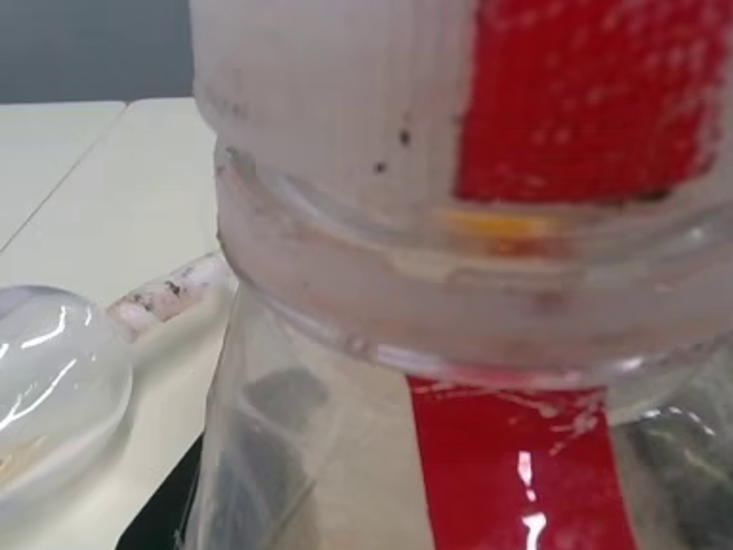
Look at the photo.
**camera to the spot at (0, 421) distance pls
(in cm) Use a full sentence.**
The camera is separated from the spot at (0, 421) by 22.7 cm.

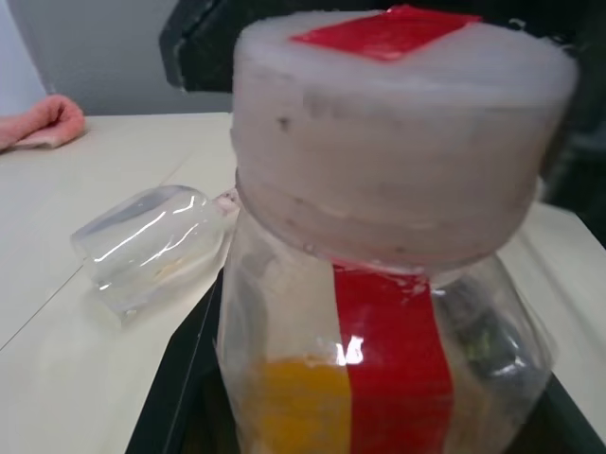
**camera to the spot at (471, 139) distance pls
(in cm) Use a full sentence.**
The camera is separated from the spot at (471, 139) by 6.4 cm.

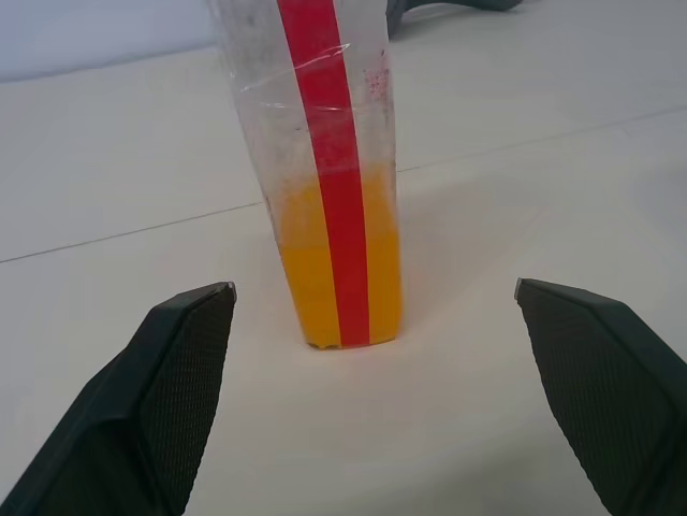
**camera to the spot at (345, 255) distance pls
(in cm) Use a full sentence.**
The camera is separated from the spot at (345, 255) by 14.6 cm.

